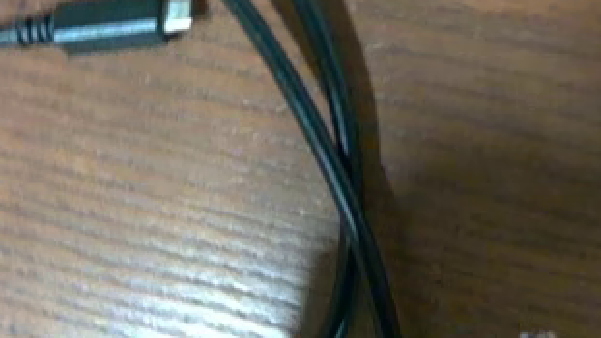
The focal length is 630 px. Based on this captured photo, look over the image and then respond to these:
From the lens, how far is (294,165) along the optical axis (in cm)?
12.5

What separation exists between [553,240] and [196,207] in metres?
0.070

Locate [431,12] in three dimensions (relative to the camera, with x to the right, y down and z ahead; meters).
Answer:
(0.026, -0.031, 0.122)

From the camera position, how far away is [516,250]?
0.378 feet

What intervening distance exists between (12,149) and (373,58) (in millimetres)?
79

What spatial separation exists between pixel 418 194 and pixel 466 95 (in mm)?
21

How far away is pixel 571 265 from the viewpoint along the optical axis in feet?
0.370

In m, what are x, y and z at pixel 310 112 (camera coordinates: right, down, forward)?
(0.002, -0.011, 0.121)

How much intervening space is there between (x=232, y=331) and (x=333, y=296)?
22 millimetres

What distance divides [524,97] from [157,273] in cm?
8.1

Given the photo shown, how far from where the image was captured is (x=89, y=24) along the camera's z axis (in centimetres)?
12.9

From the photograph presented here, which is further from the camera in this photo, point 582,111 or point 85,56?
point 85,56

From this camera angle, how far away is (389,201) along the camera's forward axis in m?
0.121

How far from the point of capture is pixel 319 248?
0.123 metres

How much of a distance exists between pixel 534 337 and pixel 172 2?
95 mm

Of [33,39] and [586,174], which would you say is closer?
[586,174]

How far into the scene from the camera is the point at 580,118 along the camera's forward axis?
0.115 metres

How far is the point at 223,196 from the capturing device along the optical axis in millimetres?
128

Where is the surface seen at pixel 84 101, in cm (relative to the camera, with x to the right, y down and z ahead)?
(-4.5, -1.4, 13.6)

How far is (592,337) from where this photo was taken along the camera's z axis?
0.111m
